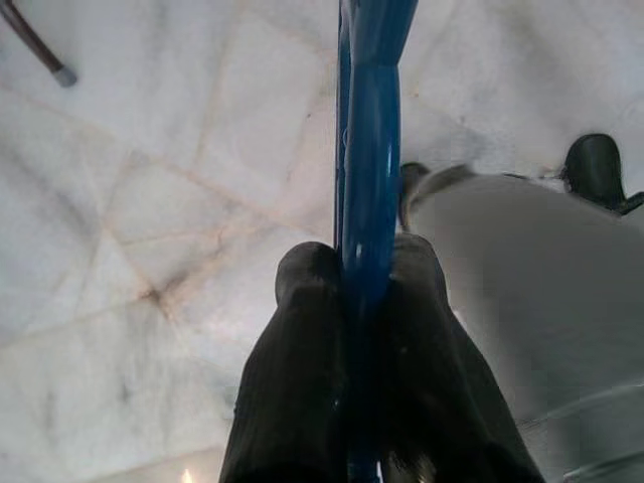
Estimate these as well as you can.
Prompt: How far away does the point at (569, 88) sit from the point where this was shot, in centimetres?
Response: 54.5 cm.

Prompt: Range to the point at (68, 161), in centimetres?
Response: 63.7 cm.

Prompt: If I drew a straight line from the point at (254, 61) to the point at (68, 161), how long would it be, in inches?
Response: 13.2 in.

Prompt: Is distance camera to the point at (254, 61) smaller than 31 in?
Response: Yep.

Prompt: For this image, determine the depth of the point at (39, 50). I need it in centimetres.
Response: 58.4 cm.

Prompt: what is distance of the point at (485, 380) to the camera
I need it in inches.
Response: 2.4 in.

